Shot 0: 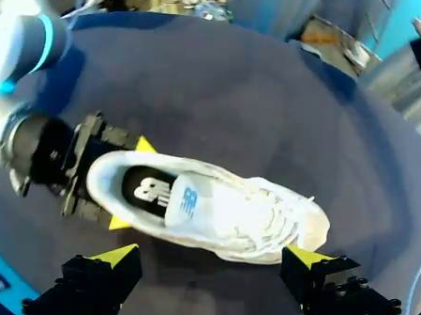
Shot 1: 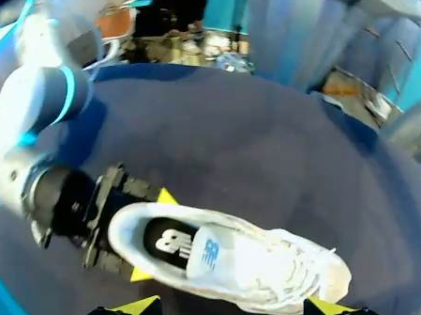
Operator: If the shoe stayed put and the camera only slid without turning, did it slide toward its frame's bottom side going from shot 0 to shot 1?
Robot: no
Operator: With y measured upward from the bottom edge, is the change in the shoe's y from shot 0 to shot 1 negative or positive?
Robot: negative
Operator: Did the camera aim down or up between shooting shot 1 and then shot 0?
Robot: down
